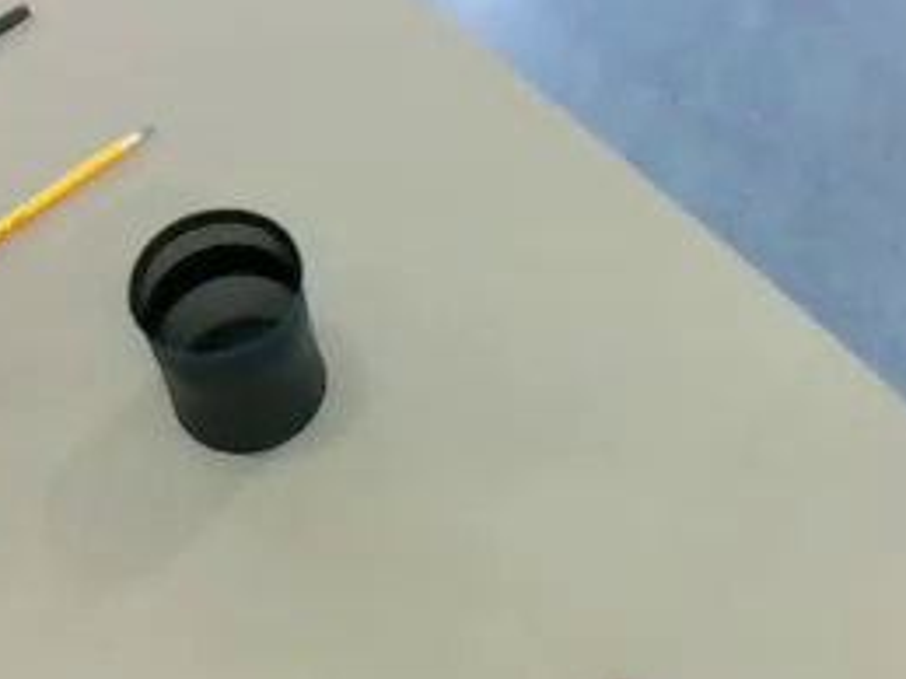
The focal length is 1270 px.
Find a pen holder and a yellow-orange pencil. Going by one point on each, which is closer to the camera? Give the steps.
Pen holder: at (218, 306), depth ≈ 61.9 cm
Yellow-orange pencil: at (33, 208), depth ≈ 72.2 cm
Depths: 61.9 < 72.2
Closer to the camera: pen holder
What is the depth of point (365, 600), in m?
0.600
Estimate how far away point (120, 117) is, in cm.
75.5
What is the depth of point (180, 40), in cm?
78.2
